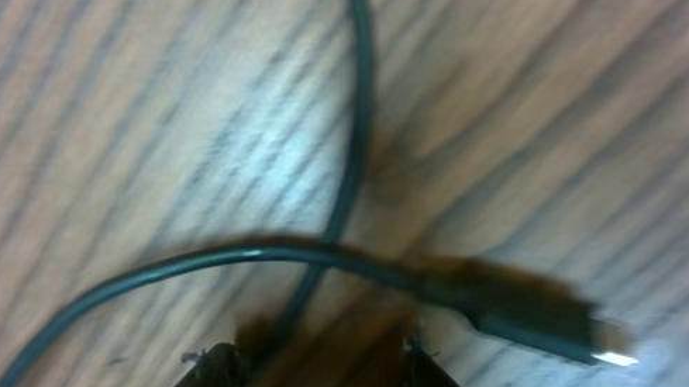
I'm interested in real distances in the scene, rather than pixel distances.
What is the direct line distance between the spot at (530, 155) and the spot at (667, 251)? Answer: about 0.032 m
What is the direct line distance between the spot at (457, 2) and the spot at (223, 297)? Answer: about 0.077 m
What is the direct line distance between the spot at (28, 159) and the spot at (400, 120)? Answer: about 0.083 m
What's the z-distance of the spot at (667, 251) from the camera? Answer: about 0.091 m
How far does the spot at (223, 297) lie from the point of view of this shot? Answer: about 0.100 m
